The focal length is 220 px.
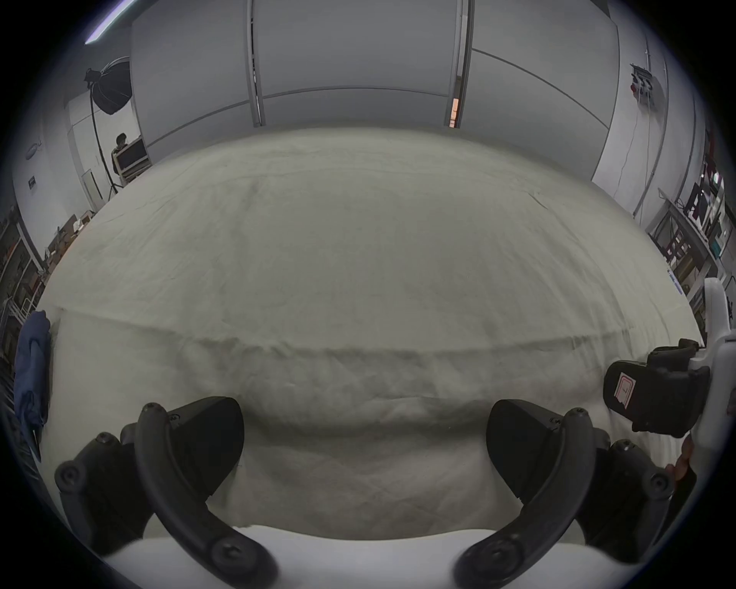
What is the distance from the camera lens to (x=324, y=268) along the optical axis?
4.50 inches

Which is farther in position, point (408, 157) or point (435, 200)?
point (408, 157)

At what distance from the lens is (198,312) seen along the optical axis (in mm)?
94

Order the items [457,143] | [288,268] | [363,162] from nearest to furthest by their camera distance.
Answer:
[288,268] → [363,162] → [457,143]

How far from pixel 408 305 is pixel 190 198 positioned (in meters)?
0.264

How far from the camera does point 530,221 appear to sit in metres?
0.163

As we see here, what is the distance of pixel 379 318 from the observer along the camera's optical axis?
0.319 feet

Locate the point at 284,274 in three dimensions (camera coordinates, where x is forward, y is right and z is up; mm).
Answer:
(111, -45, 11)

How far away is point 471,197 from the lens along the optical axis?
17.8 cm

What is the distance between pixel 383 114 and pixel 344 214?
3.517 feet

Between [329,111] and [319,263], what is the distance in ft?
3.727

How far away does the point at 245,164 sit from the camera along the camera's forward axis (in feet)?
0.775

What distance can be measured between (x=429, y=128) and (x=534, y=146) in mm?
959

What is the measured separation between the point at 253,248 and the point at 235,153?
33.2 centimetres

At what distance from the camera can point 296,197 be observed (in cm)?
16.4

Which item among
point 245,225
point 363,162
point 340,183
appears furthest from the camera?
point 363,162

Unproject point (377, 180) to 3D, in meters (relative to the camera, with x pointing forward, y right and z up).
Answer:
(0.187, 0.009, 0.109)

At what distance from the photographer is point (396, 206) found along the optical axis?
6.18 inches

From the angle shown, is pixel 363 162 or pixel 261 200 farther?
pixel 363 162

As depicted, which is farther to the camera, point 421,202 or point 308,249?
point 421,202

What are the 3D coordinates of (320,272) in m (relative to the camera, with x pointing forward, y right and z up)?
(0.113, -0.025, 0.012)

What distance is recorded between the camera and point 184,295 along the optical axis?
0.099 m

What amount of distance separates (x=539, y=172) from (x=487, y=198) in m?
0.313
